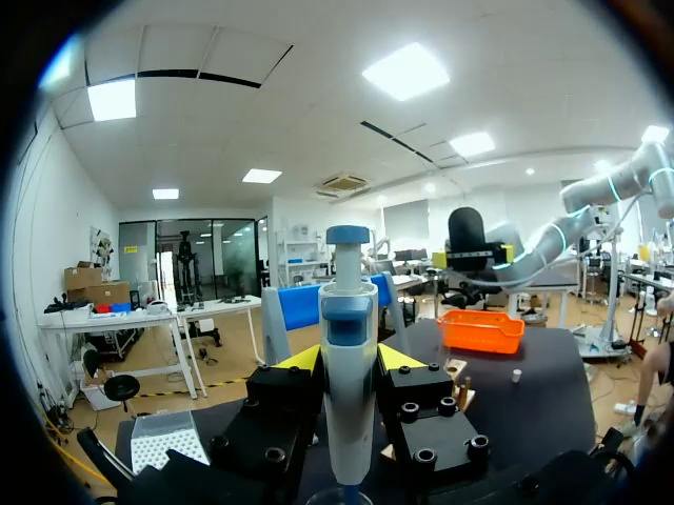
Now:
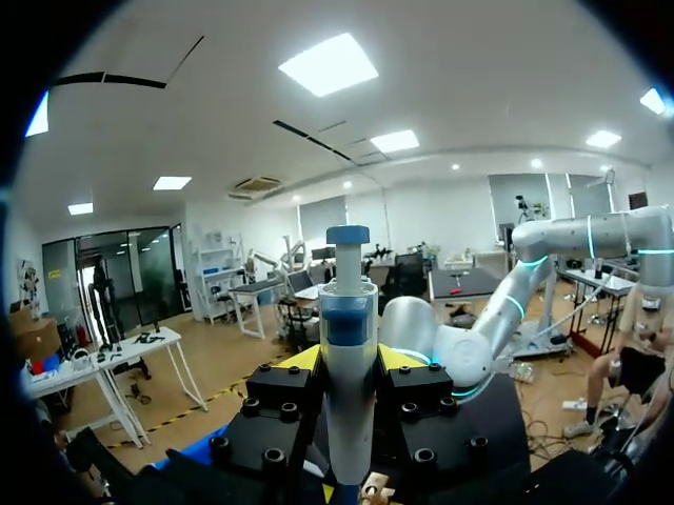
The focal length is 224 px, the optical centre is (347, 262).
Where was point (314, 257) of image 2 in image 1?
[397, 258]
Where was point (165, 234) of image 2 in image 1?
[250, 226]
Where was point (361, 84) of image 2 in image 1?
[438, 89]
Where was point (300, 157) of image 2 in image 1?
[386, 157]
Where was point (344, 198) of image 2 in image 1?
[427, 201]
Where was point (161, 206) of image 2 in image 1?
[248, 199]
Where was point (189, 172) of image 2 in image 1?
[279, 166]
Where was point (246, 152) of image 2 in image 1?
[336, 150]
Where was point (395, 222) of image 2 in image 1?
hidden
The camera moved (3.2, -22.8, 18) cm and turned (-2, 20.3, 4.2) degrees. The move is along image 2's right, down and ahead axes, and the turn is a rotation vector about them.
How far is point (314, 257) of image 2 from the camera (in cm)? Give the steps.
Same point in image 1: (397, 258)
Lens distortion: small
With the camera's turn undone = (397, 258) rotated by (2, -20.3, -4.2) degrees = (316, 250)
Disparity in y = 250 − 257 = -7 px, too small to triangulate
Estimated depth ≈ 612.8 cm
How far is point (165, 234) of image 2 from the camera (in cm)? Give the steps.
Same point in image 1: (250, 226)
Lens distortion: too large to triangulate
Estimated depth ≈ 432.7 cm
